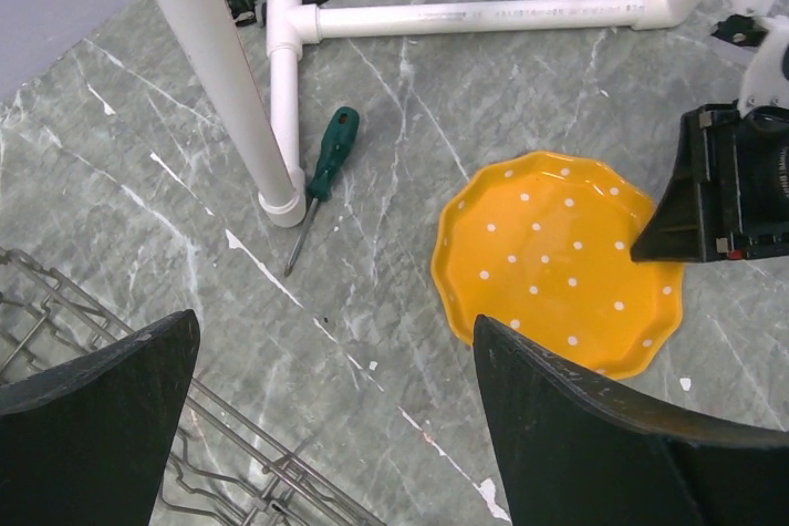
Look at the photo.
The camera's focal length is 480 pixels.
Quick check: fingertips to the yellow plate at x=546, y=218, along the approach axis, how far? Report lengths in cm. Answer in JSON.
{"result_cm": 20.7}
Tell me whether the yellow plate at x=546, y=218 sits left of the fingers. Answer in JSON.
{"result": false}
